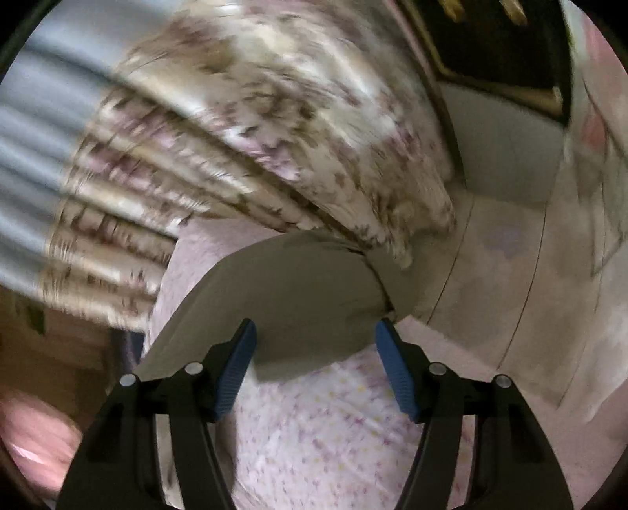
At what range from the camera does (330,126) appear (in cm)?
42.9

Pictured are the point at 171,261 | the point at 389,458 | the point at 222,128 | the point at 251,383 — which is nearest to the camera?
the point at 389,458

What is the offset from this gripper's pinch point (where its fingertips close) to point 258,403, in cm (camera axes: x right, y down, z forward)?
(-4.0, 6.3, 1.2)

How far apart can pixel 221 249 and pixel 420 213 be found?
0.555 metres

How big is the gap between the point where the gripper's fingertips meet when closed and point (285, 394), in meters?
0.051

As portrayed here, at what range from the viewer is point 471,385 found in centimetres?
6.3

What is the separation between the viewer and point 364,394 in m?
0.102

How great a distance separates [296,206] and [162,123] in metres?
0.288

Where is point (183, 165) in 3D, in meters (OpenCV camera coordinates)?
(-0.209, -0.146, 0.322)

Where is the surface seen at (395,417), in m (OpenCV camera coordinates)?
(0.036, 0.072, 0.088)

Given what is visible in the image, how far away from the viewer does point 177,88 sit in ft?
0.722

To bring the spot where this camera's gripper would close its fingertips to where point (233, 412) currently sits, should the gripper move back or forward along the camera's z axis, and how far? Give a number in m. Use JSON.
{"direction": "forward", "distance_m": 0.024}

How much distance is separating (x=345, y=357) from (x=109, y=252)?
38.7 centimetres

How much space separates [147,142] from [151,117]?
0.133 ft

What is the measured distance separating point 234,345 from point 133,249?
1.176ft

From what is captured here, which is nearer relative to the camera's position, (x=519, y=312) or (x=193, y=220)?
(x=193, y=220)

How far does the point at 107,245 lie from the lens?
0.283 metres

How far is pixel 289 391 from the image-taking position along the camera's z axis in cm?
12.9

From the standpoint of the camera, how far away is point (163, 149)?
0.284m

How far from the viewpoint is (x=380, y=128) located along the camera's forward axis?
1.306 ft

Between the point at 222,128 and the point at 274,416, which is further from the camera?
the point at 222,128

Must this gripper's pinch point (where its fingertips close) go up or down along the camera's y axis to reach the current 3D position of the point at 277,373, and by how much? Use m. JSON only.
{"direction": "down", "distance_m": 0.033}

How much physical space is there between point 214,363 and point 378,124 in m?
0.448

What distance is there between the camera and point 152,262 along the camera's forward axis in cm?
34.8

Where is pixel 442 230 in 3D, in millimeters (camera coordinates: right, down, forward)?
(412, -87, 707)

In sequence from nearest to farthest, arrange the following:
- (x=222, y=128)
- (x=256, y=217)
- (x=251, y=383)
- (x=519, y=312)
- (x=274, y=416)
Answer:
1. (x=274, y=416)
2. (x=251, y=383)
3. (x=222, y=128)
4. (x=256, y=217)
5. (x=519, y=312)

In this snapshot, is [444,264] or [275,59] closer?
[275,59]
